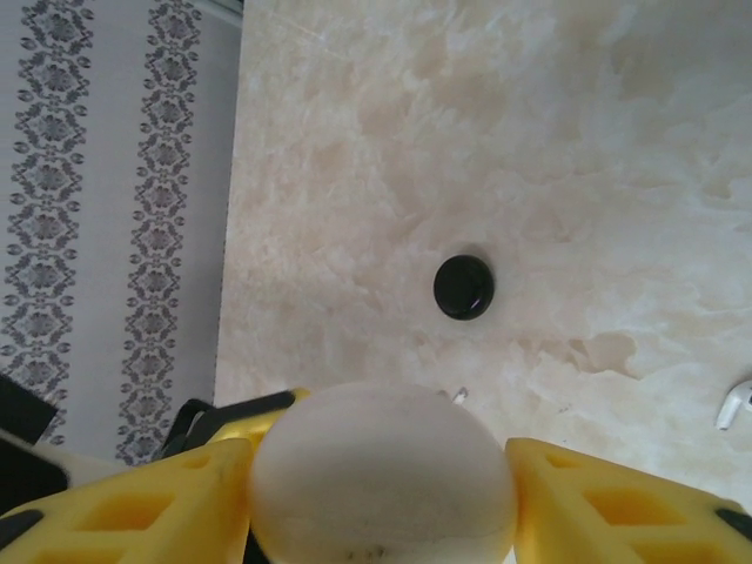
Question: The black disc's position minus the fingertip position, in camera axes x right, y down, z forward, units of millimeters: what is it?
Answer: (65, -35, 245)

